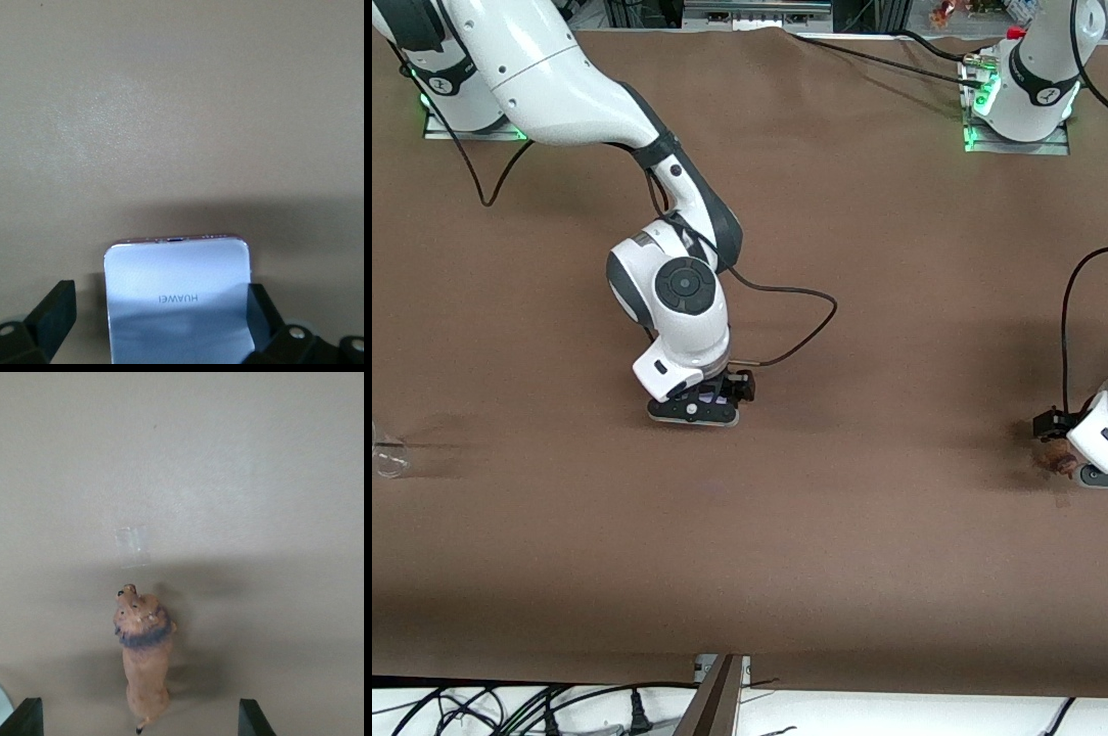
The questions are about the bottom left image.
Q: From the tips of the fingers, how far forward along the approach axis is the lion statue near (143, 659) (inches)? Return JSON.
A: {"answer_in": 1.8}
